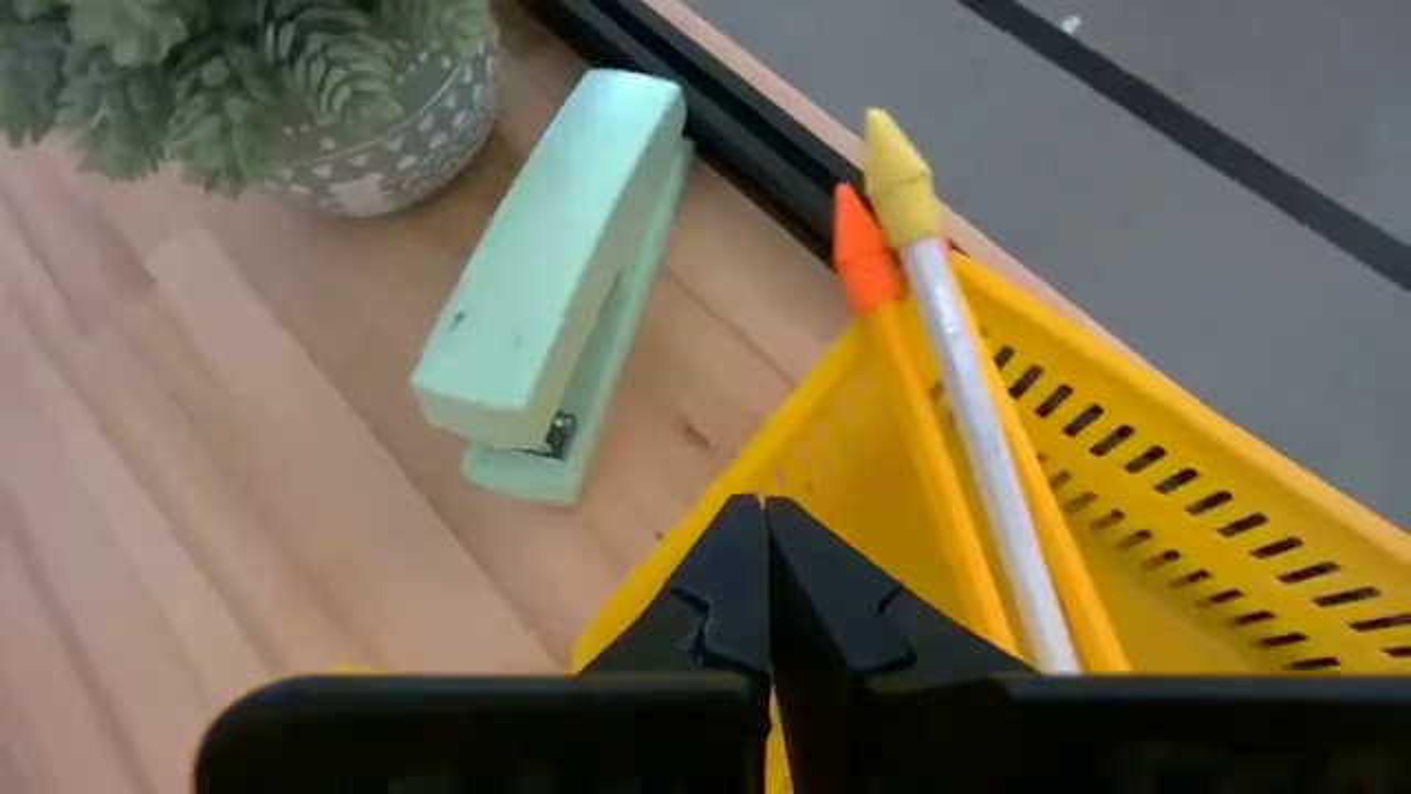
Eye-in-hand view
How long is the pale green stapler at column 536, row 327 please? Round it.
Approx. 0.12 metres

